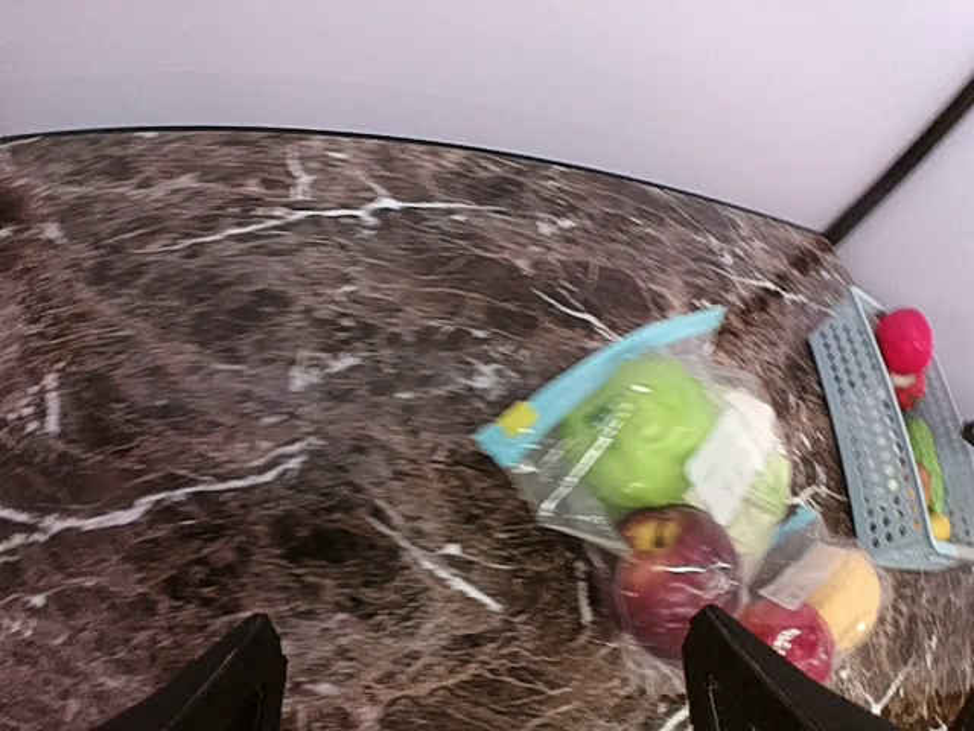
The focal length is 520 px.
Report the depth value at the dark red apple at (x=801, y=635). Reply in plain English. It's about 23.0 centimetres away.
